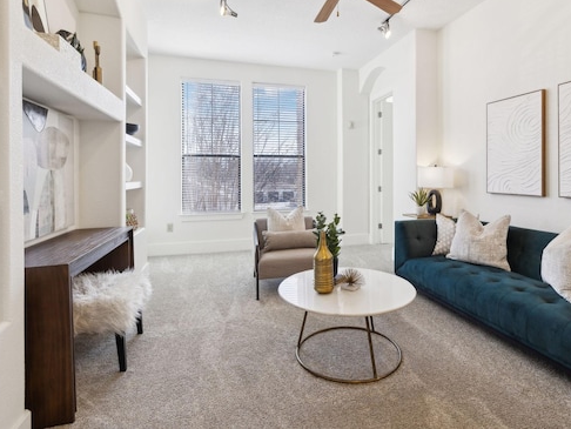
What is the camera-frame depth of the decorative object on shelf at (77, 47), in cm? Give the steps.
Edge pixels: (57, 30), (86, 71)
Actual size across the view ≈ 34.8 cm
Apparent size = √((86 − 57)² + (71 − 30)²) = 50 px
Focal length ≈ 340 px
Distance from the camera = focal length × actual size / apparent size = 340 × 34.8 / 50 = 236.6 cm
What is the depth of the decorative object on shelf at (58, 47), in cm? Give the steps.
Edge pixels: (36, 32), (82, 67)
Actual size across the view ≈ 34.0 cm
Apparent size = √((82 − 36)² + (67 − 32)²) = 58 px
Distance from the camera = focal length × actual size / apparent size = 340 × 34.0 / 58 = 199.3 cm
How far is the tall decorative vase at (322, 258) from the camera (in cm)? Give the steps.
Edge pixels: (321, 230), (323, 294)
Actual size across the view ≈ 40.5 cm
Apparent size = √((323 − 321)² + (294 − 230)²) = 64 px
Distance from the camera = focal length × actual size / apparent size = 340 × 40.5 / 64 = 215.2 cm
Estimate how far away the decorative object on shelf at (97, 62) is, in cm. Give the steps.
Edge pixels: (97, 41), (97, 82)
Actual size across the view ≈ 32.8 cm
Apparent size = 82 − 41 = 41 px
Distance from the camera = focal length × actual size / apparent size = 340 × 32.8 / 41 = 272.0 cm
